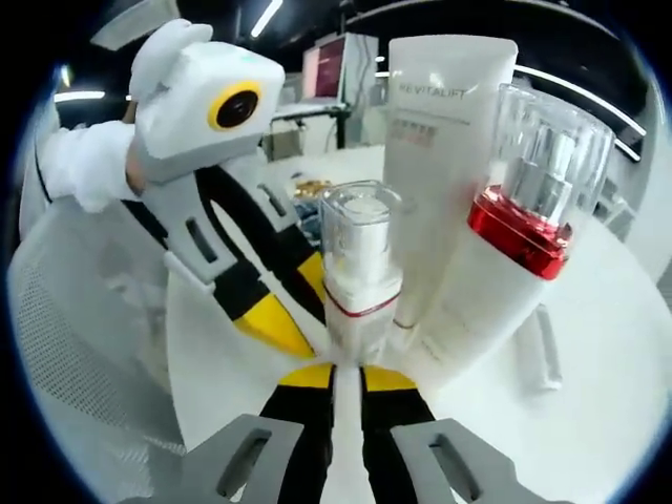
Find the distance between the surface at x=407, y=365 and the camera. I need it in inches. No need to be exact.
5 in.
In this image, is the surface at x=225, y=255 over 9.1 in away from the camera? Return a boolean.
False
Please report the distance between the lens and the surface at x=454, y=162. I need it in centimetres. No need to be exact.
7 cm.
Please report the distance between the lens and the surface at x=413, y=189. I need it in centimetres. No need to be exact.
9 cm.
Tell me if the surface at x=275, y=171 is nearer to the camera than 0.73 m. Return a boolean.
True
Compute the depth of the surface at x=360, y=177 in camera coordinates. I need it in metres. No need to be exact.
0.41 m.
